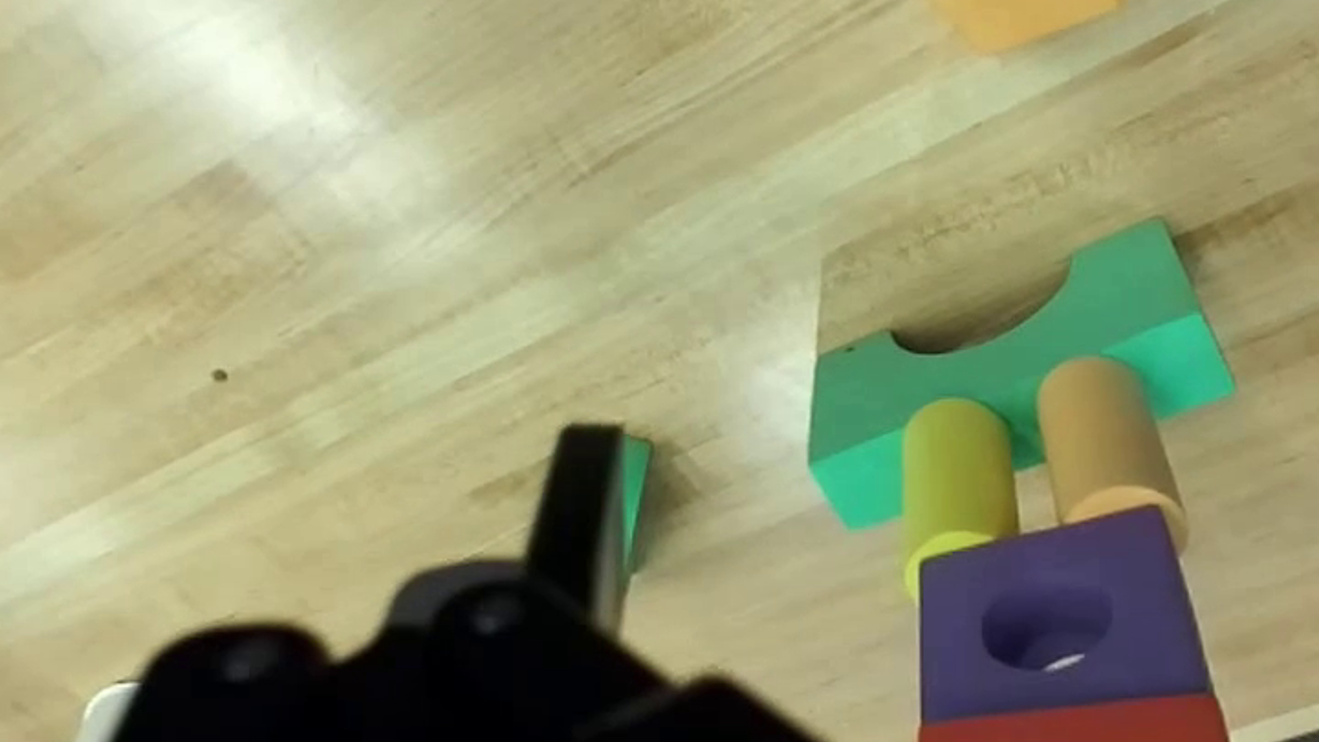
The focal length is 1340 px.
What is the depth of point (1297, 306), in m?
0.54
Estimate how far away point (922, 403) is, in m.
0.50
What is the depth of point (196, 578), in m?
0.67
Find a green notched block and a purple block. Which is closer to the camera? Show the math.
Green notched block: pixel (1125, 316), depth ≈ 47.9 cm
Purple block: pixel (1035, 600), depth ≈ 39.6 cm
Comparison: 39.6 < 47.9
Closer to the camera: purple block
